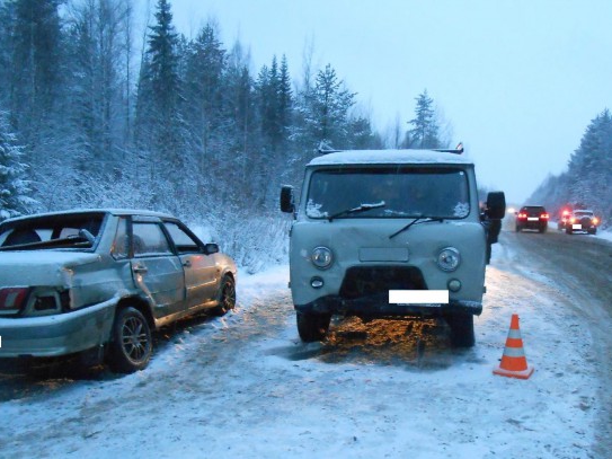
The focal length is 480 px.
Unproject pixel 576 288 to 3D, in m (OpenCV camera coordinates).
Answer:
(5.99, 1.30, 10.49)

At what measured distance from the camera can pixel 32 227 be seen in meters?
5.75

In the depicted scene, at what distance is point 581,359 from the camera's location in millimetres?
5575

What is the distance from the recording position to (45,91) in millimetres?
32281

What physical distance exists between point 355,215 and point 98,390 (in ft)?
10.6

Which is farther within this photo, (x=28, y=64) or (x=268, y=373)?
(x=28, y=64)

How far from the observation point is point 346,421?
3.94 meters

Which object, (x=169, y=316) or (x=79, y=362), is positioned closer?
(x=79, y=362)

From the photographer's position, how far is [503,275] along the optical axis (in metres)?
12.2

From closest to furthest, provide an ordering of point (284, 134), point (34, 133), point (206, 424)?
point (206, 424) < point (34, 133) < point (284, 134)

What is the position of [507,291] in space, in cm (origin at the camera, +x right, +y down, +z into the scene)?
(425, 131, 1002)

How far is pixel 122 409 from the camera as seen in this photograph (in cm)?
430

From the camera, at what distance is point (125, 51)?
3759 cm

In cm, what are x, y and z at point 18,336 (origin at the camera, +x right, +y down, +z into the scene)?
(-247, 92, 422)

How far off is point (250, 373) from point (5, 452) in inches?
90.4

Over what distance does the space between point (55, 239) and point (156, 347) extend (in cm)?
179

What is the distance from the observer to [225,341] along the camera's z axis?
6593 mm

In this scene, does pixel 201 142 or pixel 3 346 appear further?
pixel 201 142

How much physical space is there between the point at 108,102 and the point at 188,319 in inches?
1238

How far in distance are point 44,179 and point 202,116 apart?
14028 mm

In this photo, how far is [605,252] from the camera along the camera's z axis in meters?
18.6

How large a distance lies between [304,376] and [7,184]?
12.1 m

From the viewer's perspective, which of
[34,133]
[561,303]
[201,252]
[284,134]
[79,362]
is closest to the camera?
[79,362]
